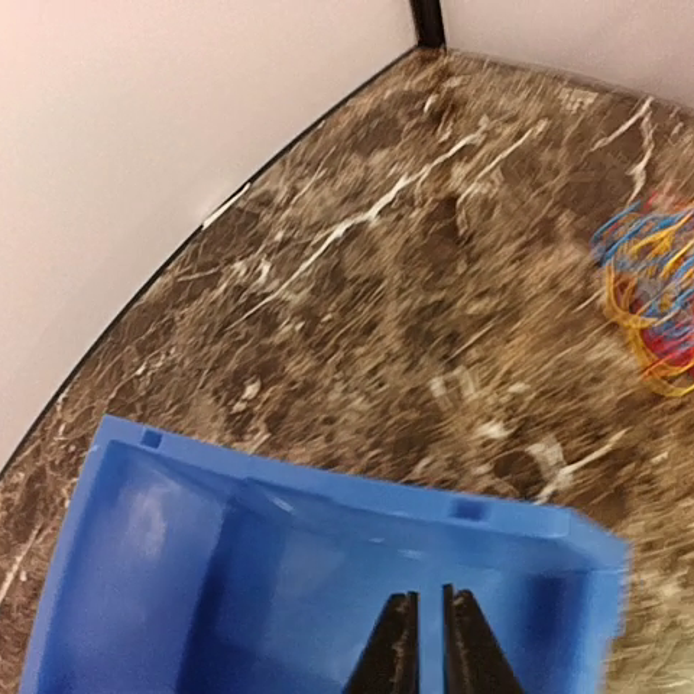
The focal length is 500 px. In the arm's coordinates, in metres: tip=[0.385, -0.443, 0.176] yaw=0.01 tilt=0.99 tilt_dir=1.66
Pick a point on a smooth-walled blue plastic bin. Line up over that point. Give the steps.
Smooth-walled blue plastic bin: at (216, 570)
Going straight down, the gripper lands at: (473, 620)
Offset right in the picture: about -0.151 m
Offset up in the picture: about 0.025 m
Picture right, in the arm's axes = (cos(yaw), sin(yaw)) = (cos(0.01), sin(0.01)) = (1.000, 0.010)
Picture up, in the arm's axes = (-sin(yaw), cos(yaw)) = (-0.010, 1.000)
Move = offset right * picture right + offset up * picture up = -0.151 * (1.000, 0.010) + 0.025 * (-0.010, 1.000) = (-0.151, 0.023) m
New position = tip + move = (0.385, -0.443) + (-0.151, 0.023) = (0.234, -0.420) m
Length of the move = sqrt((-0.151)^2 + 0.023^2) = 0.153 m
Already lined up (within 0.02 m)? 0.153 >= 0.02, so no
